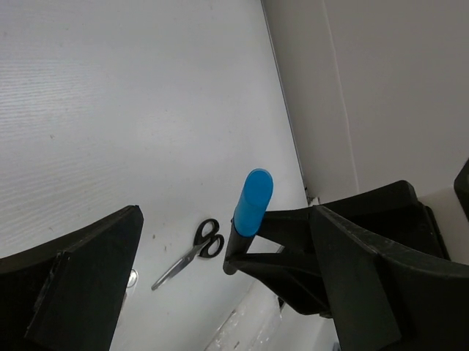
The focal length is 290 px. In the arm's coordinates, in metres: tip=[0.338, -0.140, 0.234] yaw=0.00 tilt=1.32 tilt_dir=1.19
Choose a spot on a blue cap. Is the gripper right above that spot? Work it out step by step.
Blue cap: at (258, 189)
Where the gripper would land: (40, 228)
Gap right in the picture ≈ 0.012 m
Gap up in the picture ≈ 0.011 m
Picture right, in the arm's axes = (cos(yaw), sin(yaw)) = (cos(0.00), sin(0.00)) = (1.000, 0.000)
Picture up, in the arm's axes = (-sin(yaw), cos(yaw)) = (0.000, 1.000)
Move = gap right × picture right + gap up × picture up = 0.012 × (1.000, 0.000) + 0.011 × (0.000, 1.000) = (0.012, 0.011) m
Target = tip + move = (0.338, -0.140) + (0.012, 0.011) = (0.350, -0.129) m
Distance to move = √(0.012² + 0.011²) = 0.016 m
Lined up (within 0.02 m)? 0.016 < 0.02, so yes
